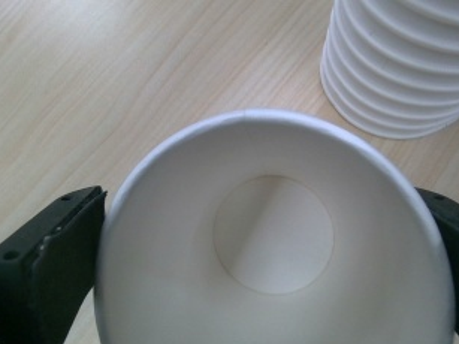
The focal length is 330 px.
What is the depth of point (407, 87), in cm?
14.1
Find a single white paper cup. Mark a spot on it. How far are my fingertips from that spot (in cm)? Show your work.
Where the fingertips would meet: at (243, 201), depth: about 11.4 cm
Single white paper cup: at (272, 247), depth: about 12.4 cm
Forward = object depth - fingertip depth = 12.4 - 11.4 = 1.0 cm
Right of the fingertips: about 1.2 cm
Down from the fingertips: about 1.8 cm
Straight-line distance = sqrt(forward^2 + right^2 + down^2) = sqrt(1.0^2 + 1.2^2 + 1.8^2) = 2.4 cm
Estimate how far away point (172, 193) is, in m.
0.094
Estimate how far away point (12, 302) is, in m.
0.059
